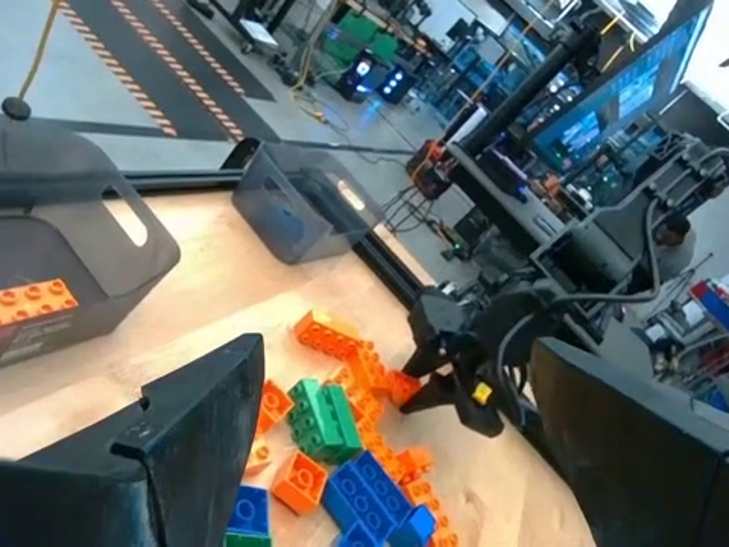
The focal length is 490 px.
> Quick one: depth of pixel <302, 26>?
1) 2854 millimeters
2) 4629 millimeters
2
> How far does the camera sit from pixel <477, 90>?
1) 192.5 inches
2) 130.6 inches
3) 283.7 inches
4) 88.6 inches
1
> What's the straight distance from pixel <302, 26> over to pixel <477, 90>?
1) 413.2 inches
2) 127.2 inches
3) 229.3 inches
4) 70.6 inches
4
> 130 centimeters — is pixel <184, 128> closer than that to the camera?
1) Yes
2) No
2
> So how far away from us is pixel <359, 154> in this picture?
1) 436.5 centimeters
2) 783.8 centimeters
1
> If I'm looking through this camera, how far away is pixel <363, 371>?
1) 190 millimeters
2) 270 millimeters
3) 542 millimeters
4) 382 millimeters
3
